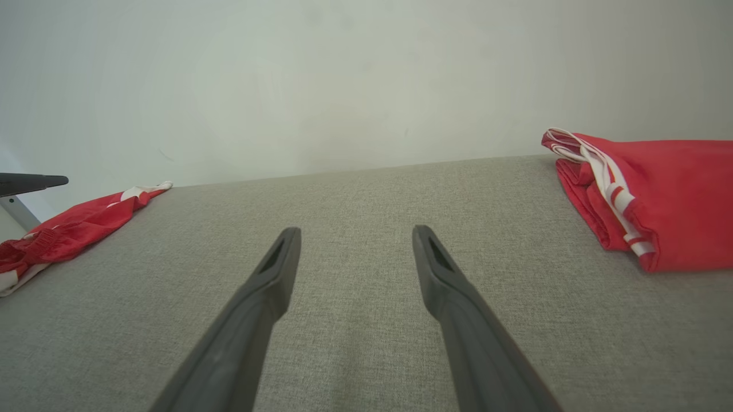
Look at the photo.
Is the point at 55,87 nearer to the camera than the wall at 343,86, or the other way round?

the wall at 343,86

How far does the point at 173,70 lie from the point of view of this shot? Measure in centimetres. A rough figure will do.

52 centimetres

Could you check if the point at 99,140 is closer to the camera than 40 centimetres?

no

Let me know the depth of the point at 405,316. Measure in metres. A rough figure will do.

0.17 metres

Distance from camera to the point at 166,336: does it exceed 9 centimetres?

yes

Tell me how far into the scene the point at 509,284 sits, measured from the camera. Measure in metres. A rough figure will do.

0.18 metres

